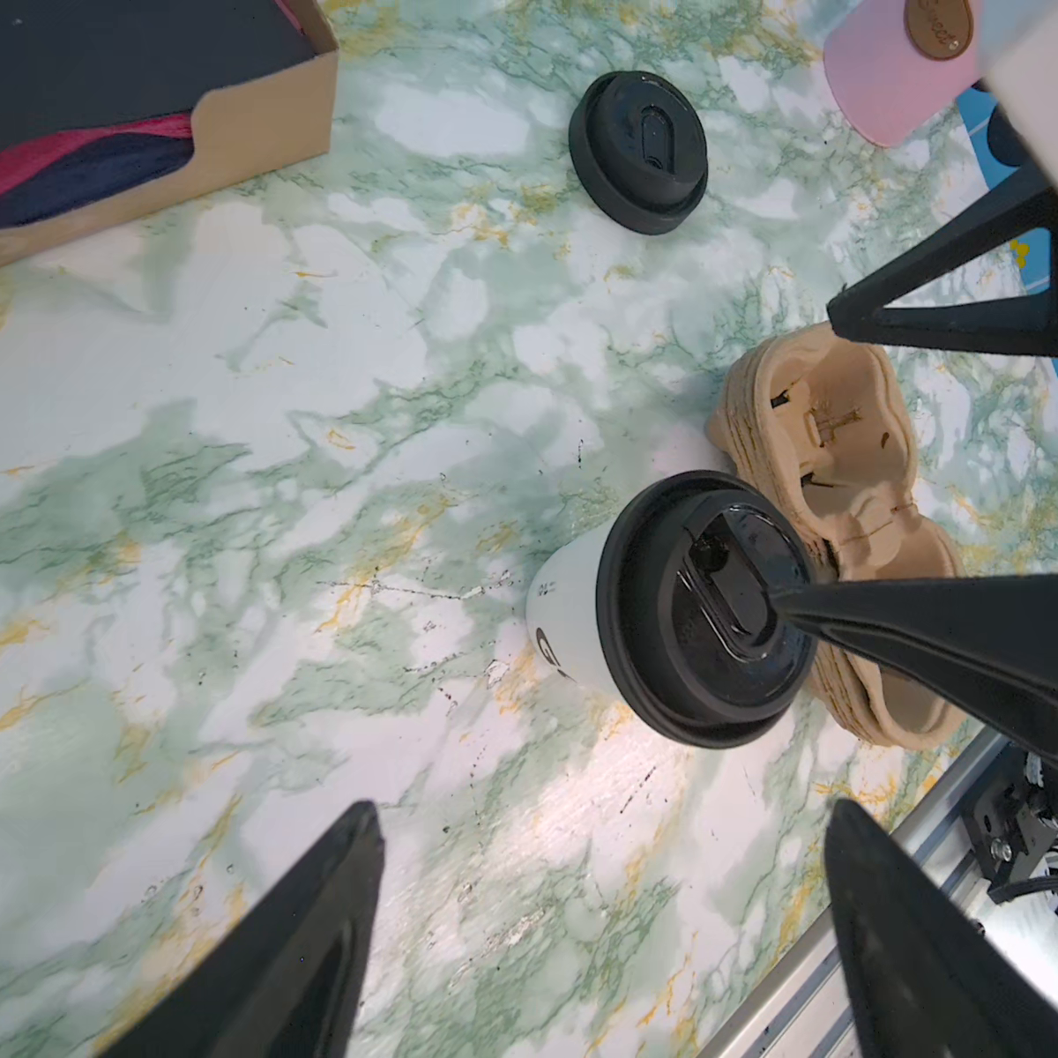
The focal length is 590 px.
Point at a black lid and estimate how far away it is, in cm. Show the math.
Location: (637, 134)
Opposite edges: (592, 197), (687, 101)
Size in pixels = sqrt((687 - 592)^2 + (197 - 101)^2) = 135 px
Actual size ≈ 8.4 cm
Depth = focal length * actual size / size in pixels = 590 * 8.4 / 135 = 36.7 cm
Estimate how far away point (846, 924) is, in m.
0.09
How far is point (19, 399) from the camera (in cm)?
21.1
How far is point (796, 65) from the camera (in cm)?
47.9
